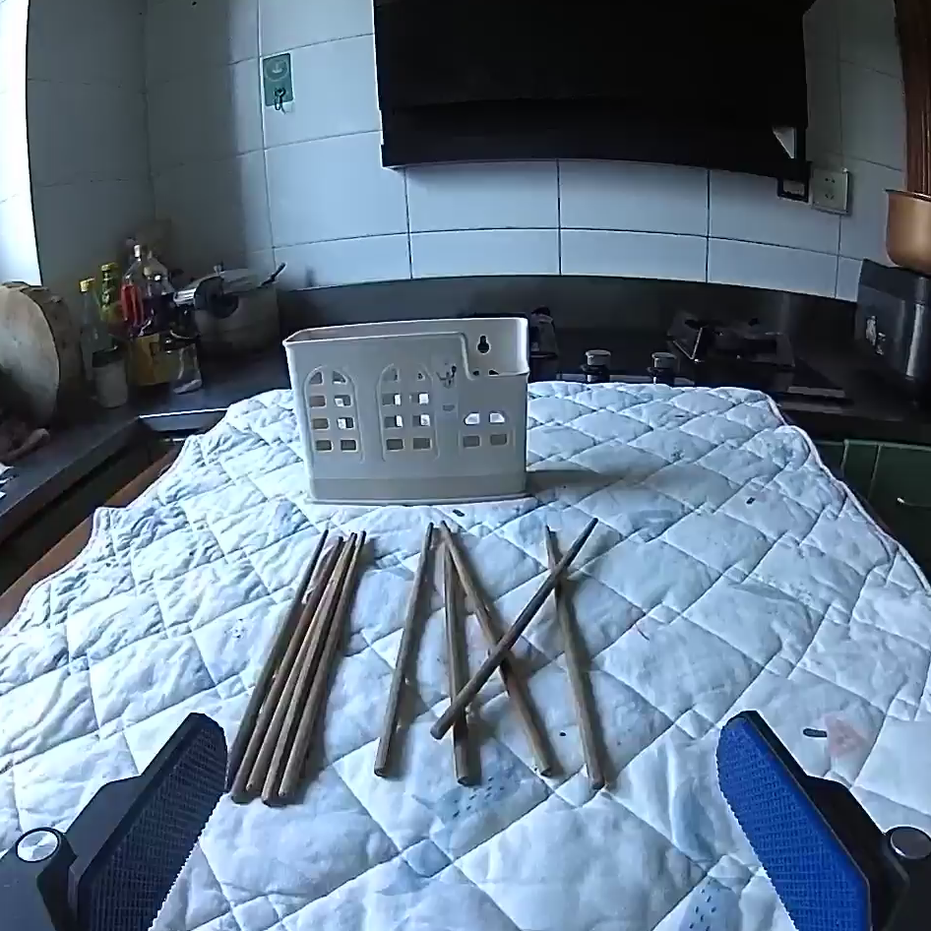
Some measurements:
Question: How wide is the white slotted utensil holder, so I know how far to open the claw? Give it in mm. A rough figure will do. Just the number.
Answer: 188

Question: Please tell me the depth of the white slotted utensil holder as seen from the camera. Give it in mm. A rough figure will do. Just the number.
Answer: 469

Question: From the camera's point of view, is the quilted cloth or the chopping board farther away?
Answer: chopping board

